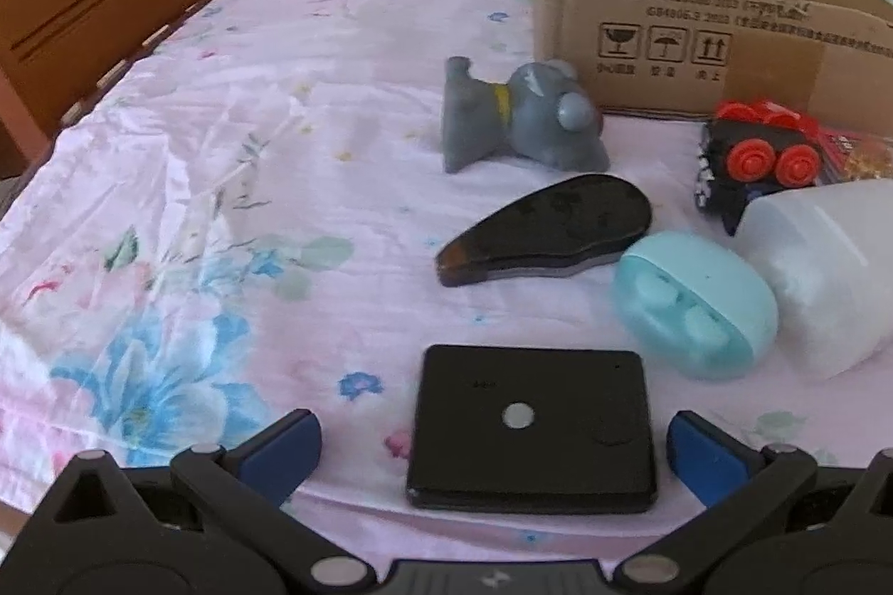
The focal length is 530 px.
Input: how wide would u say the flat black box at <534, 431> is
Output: Close to 0.067 m.
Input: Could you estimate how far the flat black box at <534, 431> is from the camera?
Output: About 0.141 m.
